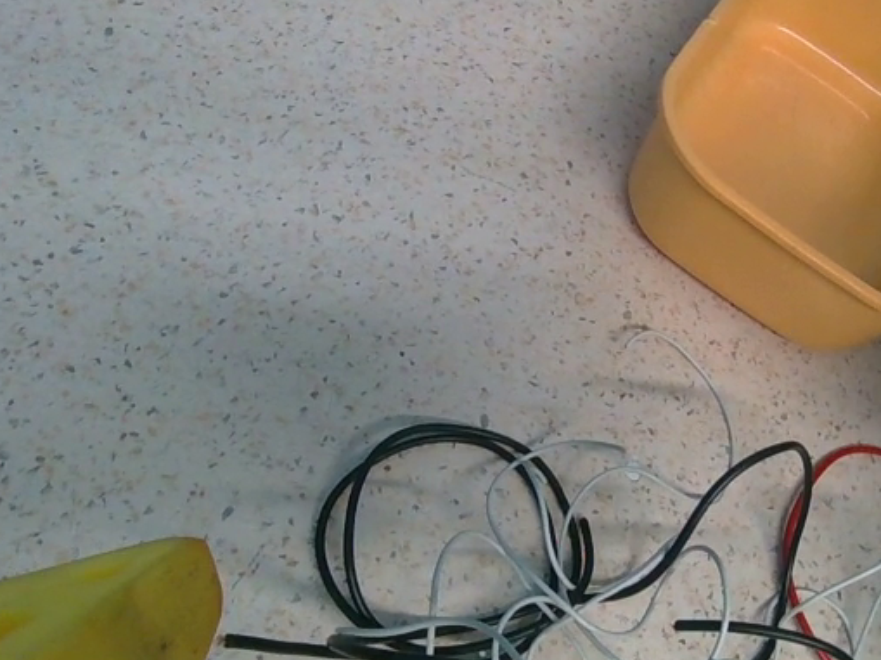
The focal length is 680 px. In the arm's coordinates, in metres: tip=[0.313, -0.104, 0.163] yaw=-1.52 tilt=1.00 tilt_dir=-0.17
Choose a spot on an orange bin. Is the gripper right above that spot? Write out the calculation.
Orange bin: pixel (821, 172)
Where the gripper would land: (403, 640)
Error right in the image ≈ 0.210 m
Error up in the image ≈ 0.252 m
Image right, in the arm's axes = (cos(yaw), sin(yaw)) = (cos(-1.52), sin(-1.52)) = (0.051, -0.999)
Image up, in the arm's axes = (-sin(yaw), cos(yaw)) = (0.999, 0.051)
Move = error right * image right + error up * image up = 0.210 * (0.051, -0.999) + 0.252 * (0.999, 0.051) = (0.262, -0.197) m
Goal = tip + move = (0.313, -0.104) + (0.262, -0.197) = (0.575, -0.301) m
Distance to move = sqrt(0.262^2 + (-0.197)^2) = 0.328 m
Lined up (within 0.02 m)? 0.328 >= 0.02, so no
